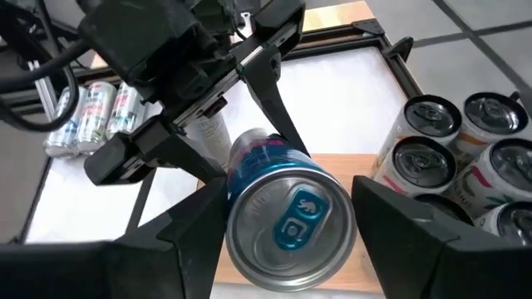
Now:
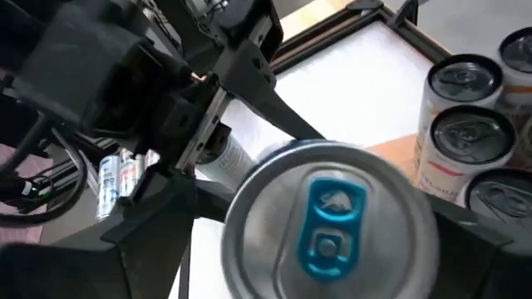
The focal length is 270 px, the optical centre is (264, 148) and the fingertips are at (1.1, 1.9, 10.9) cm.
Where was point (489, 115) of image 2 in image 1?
[441, 151]
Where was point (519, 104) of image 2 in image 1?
[465, 151]
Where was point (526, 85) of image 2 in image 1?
[475, 138]
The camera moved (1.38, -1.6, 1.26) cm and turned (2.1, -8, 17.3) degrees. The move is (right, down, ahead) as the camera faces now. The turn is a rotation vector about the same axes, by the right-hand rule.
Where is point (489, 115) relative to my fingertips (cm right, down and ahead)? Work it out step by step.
In image 1: (441, 151)
Lens distortion: small
Corrected for the turn = (441, 151) rotated by (-2.1, 8, -17.3) degrees = (493, 97)
Parallax in y = 97 − 115 = -18 px
Pixels from centre = 97 − 148 = -51 px
Depth = (focal length × move down − pixels from centre × move ahead) ÷ parallax = (270 × (-1.6) − (-51) × 1.26) ÷ (-18) = (-432 − (-64.26)) ÷ (-18) = -367.74 ÷ (-18) = 20.4 cm
Right of the camera ≈ 17.3 cm
Down from the camera ≈ -2.5 cm
Offset = (right, down, depth) − fingertips = (17.3, -2.5, 20.4) − (1.1, 1.9, 10.9) = (16.2, -4.4, 9.5) cm
Between the fingers? no
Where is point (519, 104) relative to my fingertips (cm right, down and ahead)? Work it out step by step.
In image 1: (465, 151)
Lens distortion: small
Corrected for the turn = (465, 151) rotated by (-2.1, 8, -17.3) degrees = (521, 88)
Parallax in y = 88 − 104 = -16 px
Pixels from centre = 88 − 148 = -60 px
Depth = (focal length × move down − pixels from centre × move ahead) ÷ parallax = (270 × (-1.6) − (-60) × 1.26) ÷ (-16) = (-432 − (-75.6)) ÷ (-16) = -356.4 ÷ (-16) = 22.3 cm
Right of the camera ≈ 21.4 cm
Down from the camera ≈ -3.7 cm
Offset = (right, down, depth) − fingertips = (21.4, -3.7, 22.3) − (1.1, 1.9, 10.9) = (20.3, -5.6, 11.4) cm
Between the fingers? no
